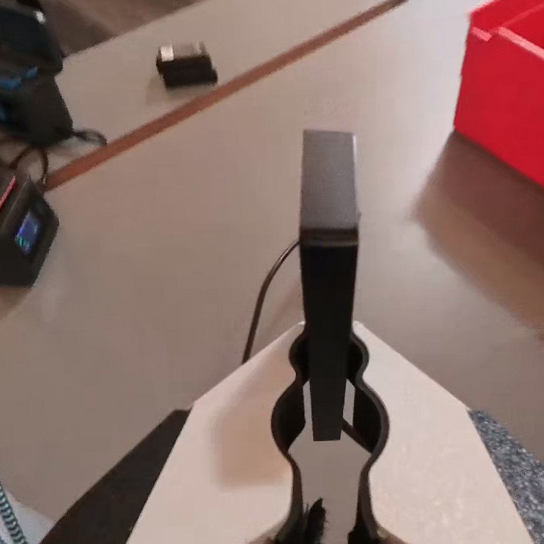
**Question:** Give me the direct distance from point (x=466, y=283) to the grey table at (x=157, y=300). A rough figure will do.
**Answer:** 10 inches.

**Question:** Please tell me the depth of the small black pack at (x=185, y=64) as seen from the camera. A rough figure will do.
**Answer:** 21 inches.

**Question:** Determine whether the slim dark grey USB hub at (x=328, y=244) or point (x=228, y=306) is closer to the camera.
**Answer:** The slim dark grey USB hub at (x=328, y=244).

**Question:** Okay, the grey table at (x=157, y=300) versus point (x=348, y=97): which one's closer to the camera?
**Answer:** The grey table at (x=157, y=300).

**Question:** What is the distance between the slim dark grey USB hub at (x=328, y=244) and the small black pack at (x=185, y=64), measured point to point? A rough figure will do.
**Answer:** 20 inches.

